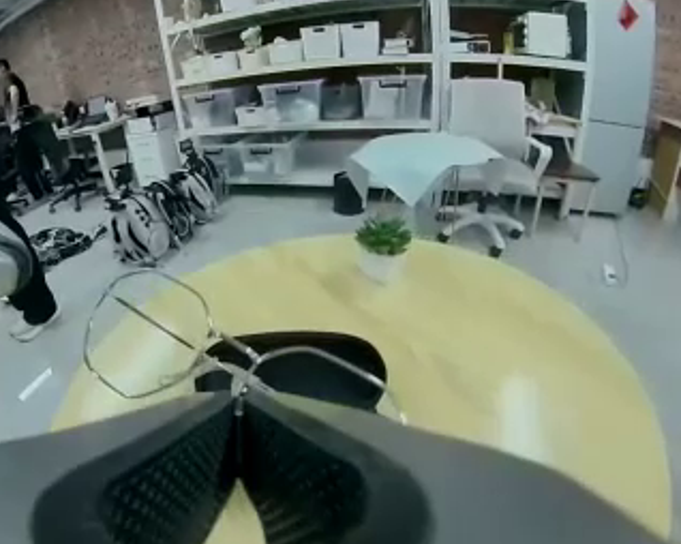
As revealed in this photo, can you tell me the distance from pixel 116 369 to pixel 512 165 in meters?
2.004

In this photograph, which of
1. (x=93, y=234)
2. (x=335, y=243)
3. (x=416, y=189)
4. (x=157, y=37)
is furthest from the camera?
(x=157, y=37)

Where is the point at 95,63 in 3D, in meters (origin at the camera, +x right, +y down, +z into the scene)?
(-2.629, -2.368, 2.450)

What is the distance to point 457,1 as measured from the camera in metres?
1.815

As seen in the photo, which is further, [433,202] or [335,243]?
[433,202]

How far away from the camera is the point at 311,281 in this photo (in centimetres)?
44.7

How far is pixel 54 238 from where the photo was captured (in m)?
1.721

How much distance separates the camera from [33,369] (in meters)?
0.984

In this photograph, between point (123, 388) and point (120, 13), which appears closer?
point (123, 388)

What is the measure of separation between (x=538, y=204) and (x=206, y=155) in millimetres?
2353

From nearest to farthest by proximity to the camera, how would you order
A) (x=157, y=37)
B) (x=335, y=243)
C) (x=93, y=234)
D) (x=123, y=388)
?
(x=123, y=388), (x=335, y=243), (x=93, y=234), (x=157, y=37)

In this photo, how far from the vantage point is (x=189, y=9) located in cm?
170.0

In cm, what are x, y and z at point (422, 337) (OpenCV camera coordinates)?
(9.0, 7.1, 36.5)

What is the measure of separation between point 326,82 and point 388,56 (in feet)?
2.039

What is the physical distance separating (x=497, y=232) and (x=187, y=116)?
240.7 cm

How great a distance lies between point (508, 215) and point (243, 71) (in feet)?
6.859

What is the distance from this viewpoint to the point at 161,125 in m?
2.473

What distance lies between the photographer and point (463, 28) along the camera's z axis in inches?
80.82

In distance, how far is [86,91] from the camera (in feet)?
8.661

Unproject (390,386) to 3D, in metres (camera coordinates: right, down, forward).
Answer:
(0.050, 0.108, 0.312)

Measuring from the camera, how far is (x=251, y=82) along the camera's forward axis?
233.6 centimetres

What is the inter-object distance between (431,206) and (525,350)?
2.106 metres

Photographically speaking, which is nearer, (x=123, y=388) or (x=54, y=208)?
(x=123, y=388)
